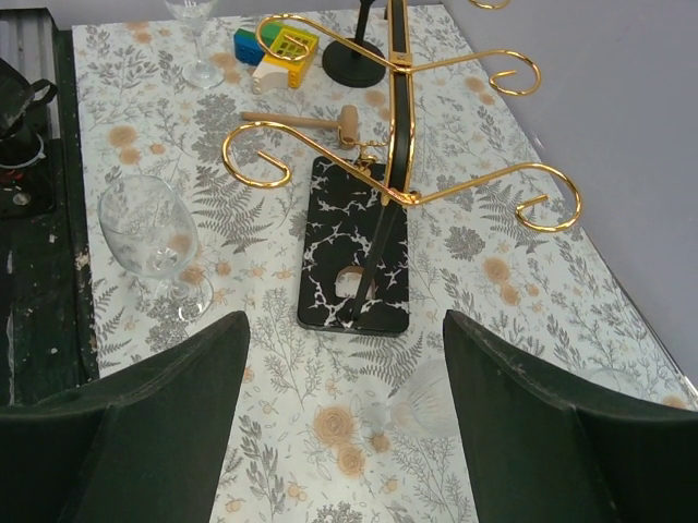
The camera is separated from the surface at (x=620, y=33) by 57 cm.
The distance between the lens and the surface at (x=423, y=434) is 49 cm.
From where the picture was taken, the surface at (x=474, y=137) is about 73 cm away.
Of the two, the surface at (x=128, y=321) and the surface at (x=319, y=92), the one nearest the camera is the surface at (x=128, y=321).
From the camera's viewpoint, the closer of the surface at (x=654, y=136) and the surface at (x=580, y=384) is the surface at (x=580, y=384).
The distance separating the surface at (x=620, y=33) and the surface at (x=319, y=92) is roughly 44 cm.
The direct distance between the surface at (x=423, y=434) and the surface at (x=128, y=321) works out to 37 cm.
